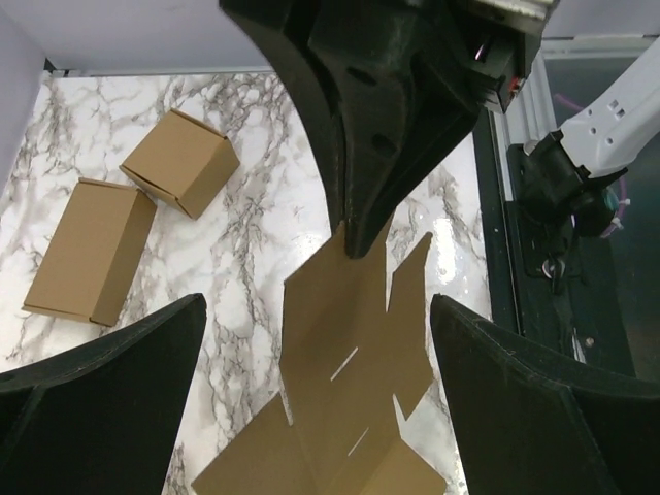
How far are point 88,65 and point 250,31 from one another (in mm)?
782

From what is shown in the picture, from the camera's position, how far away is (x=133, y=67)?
0.692 meters

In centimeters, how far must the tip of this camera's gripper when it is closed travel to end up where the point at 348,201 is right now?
4.1

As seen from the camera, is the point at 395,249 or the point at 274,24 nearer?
the point at 274,24

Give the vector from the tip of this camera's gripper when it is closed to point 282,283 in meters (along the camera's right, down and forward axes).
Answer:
(-0.061, 0.022, 0.386)

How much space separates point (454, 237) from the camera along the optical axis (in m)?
0.547

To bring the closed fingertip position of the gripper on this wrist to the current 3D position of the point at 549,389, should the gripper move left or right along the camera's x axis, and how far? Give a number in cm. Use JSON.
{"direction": "right", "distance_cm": 4.3}

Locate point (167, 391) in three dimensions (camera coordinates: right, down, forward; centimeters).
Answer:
(-4.8, 4.0, 11.7)

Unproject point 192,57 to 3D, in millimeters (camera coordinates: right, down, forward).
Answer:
(-238, -330, 678)

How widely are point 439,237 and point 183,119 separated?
1.276 feet

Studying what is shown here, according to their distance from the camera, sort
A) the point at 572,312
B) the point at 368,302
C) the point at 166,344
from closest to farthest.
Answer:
the point at 166,344
the point at 368,302
the point at 572,312

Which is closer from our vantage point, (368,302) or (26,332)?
(368,302)

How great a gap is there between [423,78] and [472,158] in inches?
20.55

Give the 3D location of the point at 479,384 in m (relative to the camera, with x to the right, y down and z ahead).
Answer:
(0.037, 0.033, 0.101)

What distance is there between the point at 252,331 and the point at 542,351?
0.457 m

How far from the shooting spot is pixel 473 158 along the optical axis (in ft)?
1.923

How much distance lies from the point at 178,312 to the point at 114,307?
1.516 feet

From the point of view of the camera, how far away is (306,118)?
0.434 ft

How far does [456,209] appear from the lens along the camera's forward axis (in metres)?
0.560

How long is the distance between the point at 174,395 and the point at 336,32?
0.356 ft

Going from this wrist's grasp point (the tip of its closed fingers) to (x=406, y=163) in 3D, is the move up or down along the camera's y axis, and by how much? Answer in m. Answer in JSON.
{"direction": "up", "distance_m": 0.053}

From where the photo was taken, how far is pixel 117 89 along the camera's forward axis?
25.99 inches

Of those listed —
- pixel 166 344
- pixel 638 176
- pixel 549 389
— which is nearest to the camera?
pixel 549 389

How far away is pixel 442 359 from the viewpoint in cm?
13.4

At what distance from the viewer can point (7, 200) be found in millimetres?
598

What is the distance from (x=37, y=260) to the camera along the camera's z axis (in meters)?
0.563

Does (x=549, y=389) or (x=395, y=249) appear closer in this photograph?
(x=549, y=389)
